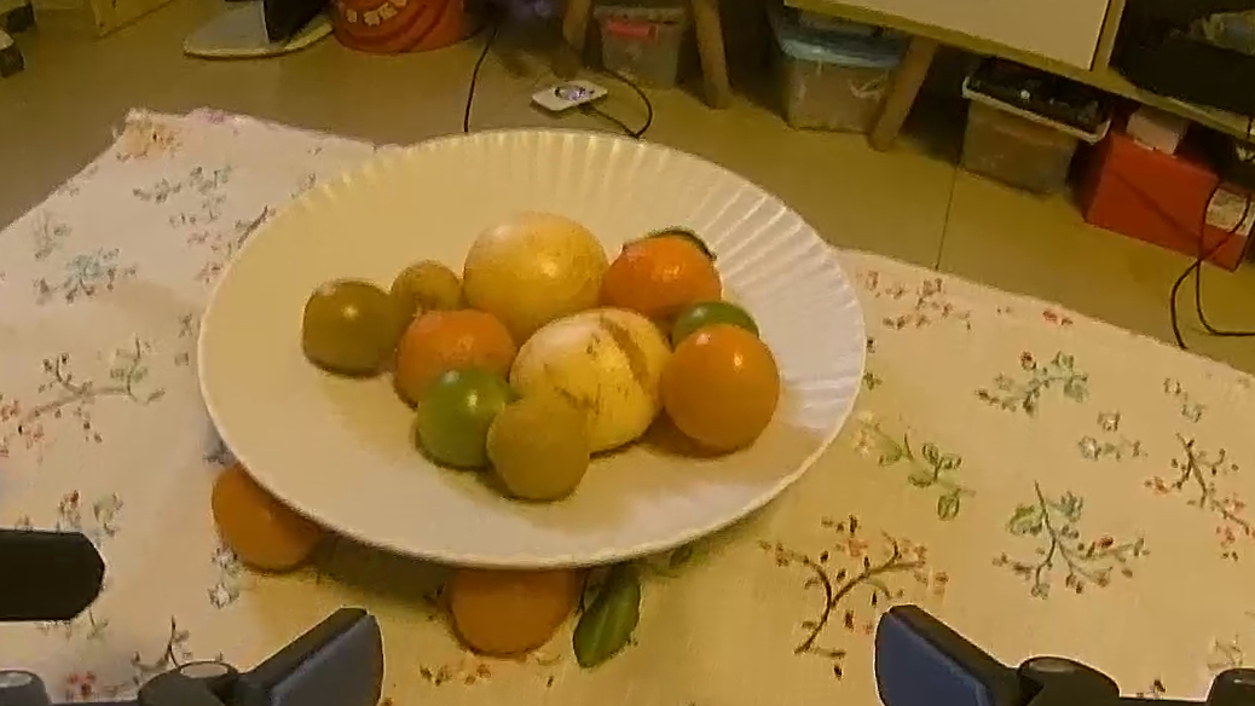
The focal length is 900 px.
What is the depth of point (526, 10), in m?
1.133
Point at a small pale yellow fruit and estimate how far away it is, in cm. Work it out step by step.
Location: (538, 268)
Endpoints: (468, 303), (597, 240)
Apparent size = sqrt((597 - 468)**2 + (303 - 240)**2) = 144 px
Real size ~ 4.8 cm
Depth = focal length * real size / apparent size = 900 * 4.8 / 144 = 30.0 cm
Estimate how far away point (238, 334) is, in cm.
26.4
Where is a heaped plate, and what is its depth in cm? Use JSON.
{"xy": [330, 444], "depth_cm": 24.6}
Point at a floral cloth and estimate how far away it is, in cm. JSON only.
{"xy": [1062, 482], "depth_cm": 27.7}
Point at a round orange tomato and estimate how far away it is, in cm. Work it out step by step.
Location: (719, 378)
Endpoints: (678, 429), (763, 345)
Apparent size = sqrt((763 - 678)**2 + (429 - 345)**2) = 120 px
Real size ~ 3.3 cm
Depth = focal length * real size / apparent size = 900 * 3.3 / 120 = 24.8 cm
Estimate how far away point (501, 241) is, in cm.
29.4
